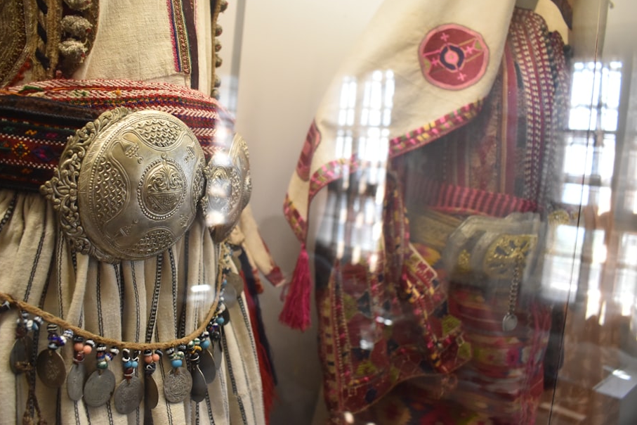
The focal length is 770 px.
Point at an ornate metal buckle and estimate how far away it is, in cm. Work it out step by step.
Position in the image: (143, 186)
Edge pixels: (42, 194), (248, 177)
Apparent size = sqrt((248 - 42)^2 + (194 - 177)^2) = 207 px
Physical size ≈ 17.3 cm
Distance = focal length * physical size / apparent size = 770 * 17.3 / 207 = 64.4 cm
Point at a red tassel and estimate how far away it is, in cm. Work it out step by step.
Position in the image: (298, 295)
Edge pixels: (294, 328), (304, 243)
Apparent size = sqrt((304 - 294)^2 + (328 - 243)^2) = 86 px
Physical size ≈ 10.6 cm
Distance = focal length * physical size / apparent size = 770 * 10.6 / 86 = 94.9 cm
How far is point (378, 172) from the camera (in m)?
0.93
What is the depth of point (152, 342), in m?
0.69
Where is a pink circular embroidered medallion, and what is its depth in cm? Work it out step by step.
Position in the image: (453, 56)
Edge pixels: (418, 54), (487, 58)
Apparent size = sqrt((487 - 418)^2 + (58 - 54)^2) = 69 px
Physical size ≈ 8.4 cm
Distance = focal length * physical size / apparent size = 770 * 8.4 / 69 = 93.7 cm
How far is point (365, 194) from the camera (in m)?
0.94
